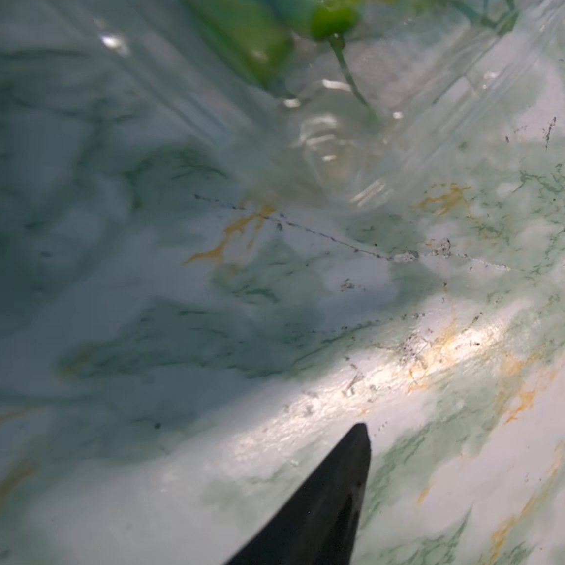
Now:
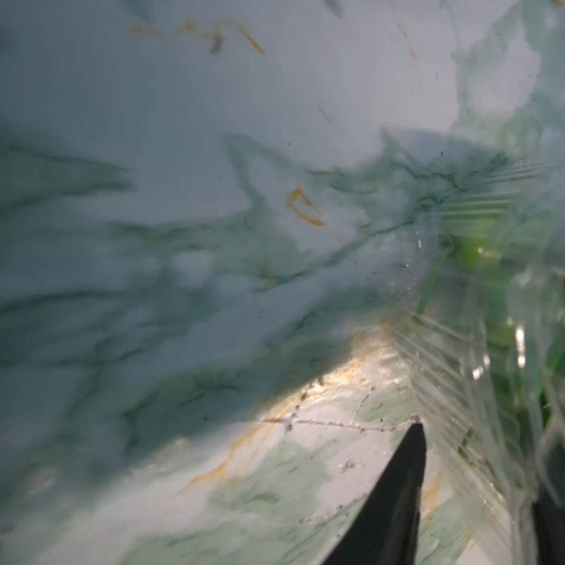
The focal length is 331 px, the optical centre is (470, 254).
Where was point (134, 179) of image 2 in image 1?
out of view
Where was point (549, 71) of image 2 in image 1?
out of view
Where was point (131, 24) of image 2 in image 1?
out of view
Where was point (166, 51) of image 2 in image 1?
out of view
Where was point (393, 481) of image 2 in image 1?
on the gripper
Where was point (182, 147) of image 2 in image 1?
out of view
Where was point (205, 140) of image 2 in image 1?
out of view
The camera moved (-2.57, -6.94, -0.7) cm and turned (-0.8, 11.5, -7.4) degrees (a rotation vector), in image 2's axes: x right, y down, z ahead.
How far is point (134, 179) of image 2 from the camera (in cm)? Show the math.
In image 1: out of view, so can't triangulate
Estimated depth: about 7.3 cm
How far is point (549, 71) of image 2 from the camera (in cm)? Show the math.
In image 1: out of view, so can't triangulate
Estimated depth: about 14.8 cm
